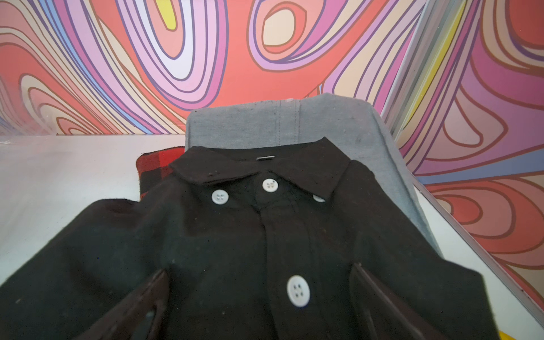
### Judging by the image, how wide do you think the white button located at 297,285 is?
About 1.1 cm.

